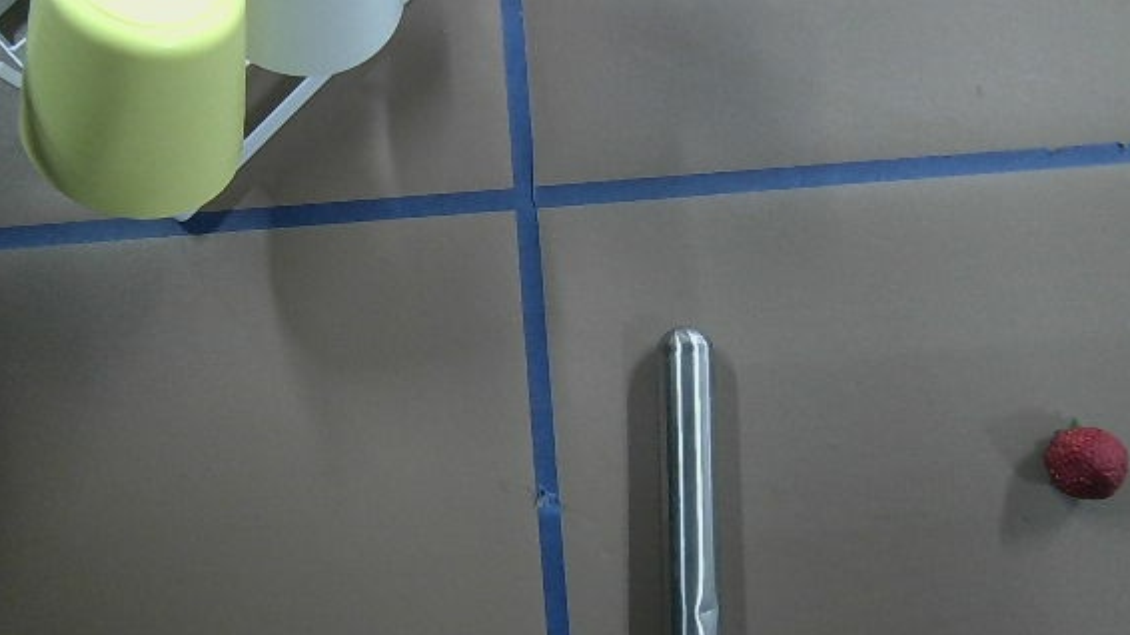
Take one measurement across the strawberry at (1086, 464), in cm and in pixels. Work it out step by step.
Actual size ~ 2.9 cm
Opposite edges: (1086, 428), (1086, 498)
Size in pixels = 498 - 428 = 70 px
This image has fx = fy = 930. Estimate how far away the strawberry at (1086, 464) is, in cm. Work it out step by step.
Distance from the camera = focal length * actual size / size in pixels = 930 * 2.9 / 70 = 38.5 cm
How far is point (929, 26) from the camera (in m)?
0.413
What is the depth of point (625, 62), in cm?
41.5
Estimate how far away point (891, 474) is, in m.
0.404
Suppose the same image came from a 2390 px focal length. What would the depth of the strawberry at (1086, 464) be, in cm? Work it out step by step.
Distance from the camera = focal length * actual size / size in pixels = 2390 * 2.9 / 70 = 99.0 cm
